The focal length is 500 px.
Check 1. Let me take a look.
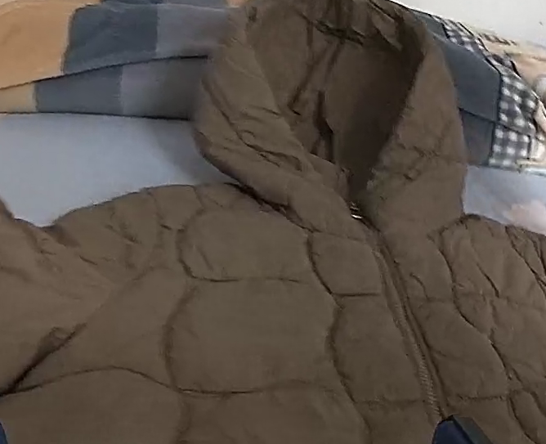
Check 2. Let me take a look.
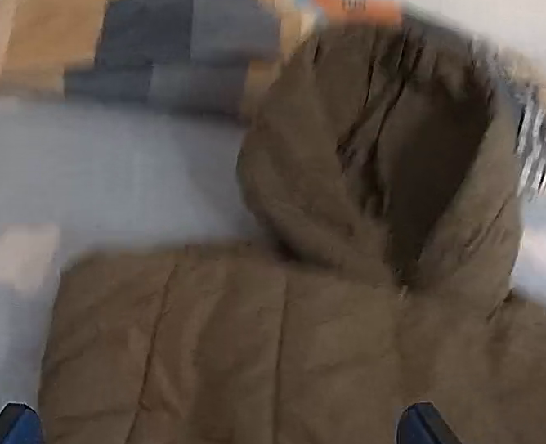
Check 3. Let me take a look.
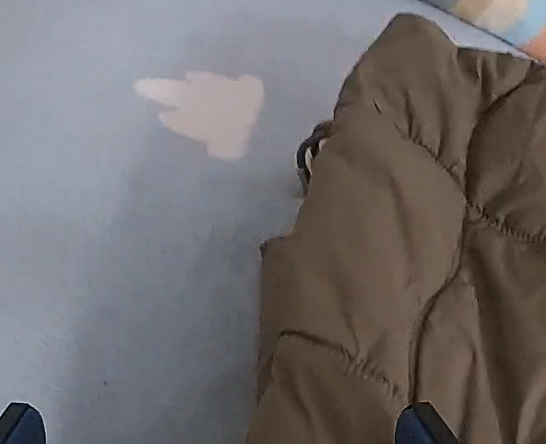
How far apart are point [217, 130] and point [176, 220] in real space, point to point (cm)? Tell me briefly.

Around 7.0 cm.

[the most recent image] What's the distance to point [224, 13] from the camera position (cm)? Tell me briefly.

Approximately 36.8 cm.

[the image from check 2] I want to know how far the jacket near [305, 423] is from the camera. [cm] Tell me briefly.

About 21.3 cm from the camera.

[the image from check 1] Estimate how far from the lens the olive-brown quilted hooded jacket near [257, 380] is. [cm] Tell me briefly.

Depth: 25.9 cm.

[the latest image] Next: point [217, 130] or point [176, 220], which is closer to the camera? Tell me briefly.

The closer one is point [176, 220].

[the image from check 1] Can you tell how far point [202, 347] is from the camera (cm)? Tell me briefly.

Somewhere near 27.1 cm.

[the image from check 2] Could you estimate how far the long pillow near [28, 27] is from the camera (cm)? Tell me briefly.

About 53.5 cm.

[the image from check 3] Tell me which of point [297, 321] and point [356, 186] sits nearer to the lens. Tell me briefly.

The nearer one is point [297, 321].

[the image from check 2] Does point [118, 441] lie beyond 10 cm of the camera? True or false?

True

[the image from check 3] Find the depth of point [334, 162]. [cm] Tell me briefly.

That's 17.0 cm.

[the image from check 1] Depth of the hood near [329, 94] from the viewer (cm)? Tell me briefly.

Somewhere near 53.3 cm.

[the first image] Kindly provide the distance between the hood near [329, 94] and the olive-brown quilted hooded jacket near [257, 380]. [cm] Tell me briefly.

36.0 cm

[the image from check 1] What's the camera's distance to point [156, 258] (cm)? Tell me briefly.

Estimated at 33.6 cm.

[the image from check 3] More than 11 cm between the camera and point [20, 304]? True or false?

True

